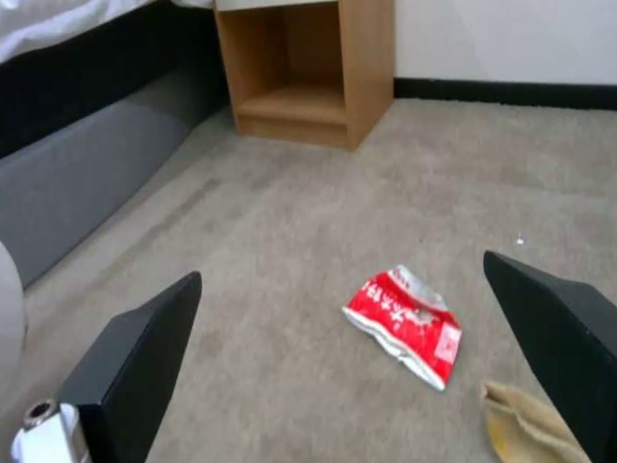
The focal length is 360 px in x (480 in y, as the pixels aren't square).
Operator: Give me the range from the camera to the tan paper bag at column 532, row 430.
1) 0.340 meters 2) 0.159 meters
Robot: 1) 0.340 meters
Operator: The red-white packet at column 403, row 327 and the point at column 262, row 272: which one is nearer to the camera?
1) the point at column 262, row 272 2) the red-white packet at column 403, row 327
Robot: 2) the red-white packet at column 403, row 327
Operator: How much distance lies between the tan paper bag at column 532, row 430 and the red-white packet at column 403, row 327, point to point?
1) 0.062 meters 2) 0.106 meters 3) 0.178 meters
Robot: 3) 0.178 meters
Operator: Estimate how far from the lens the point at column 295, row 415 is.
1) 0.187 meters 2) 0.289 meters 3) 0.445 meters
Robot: 3) 0.445 meters
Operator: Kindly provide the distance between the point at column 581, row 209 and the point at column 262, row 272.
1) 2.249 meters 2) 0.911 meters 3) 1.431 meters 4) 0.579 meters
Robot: 4) 0.579 meters
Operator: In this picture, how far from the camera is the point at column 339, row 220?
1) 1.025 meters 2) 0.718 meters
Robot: 2) 0.718 meters
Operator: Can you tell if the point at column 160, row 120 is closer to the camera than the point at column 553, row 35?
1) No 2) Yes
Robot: 1) No
